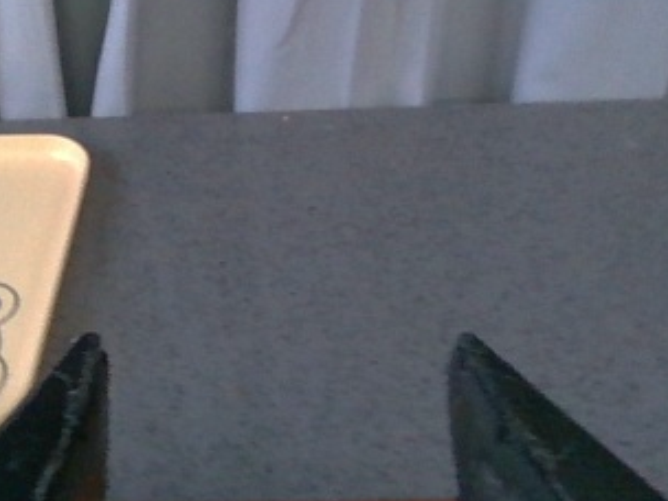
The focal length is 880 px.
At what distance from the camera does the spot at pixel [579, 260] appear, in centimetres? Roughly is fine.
49 cm, roughly.
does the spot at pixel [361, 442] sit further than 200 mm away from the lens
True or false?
true
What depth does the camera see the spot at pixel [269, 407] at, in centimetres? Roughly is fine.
About 40 cm.
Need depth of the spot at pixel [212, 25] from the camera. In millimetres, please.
547 mm.
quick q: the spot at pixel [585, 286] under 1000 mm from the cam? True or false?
true
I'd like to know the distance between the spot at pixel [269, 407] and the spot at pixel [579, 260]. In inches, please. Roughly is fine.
About 8 in.
